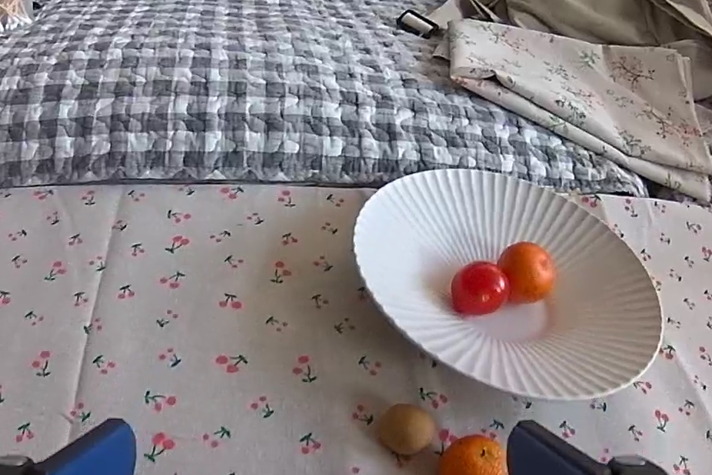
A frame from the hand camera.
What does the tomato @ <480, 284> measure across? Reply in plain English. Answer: The span of the tomato @ <480, 284> from edge to edge is 1.5 inches.
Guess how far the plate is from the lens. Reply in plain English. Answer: The distance from the camera to the plate is 13.5 inches.
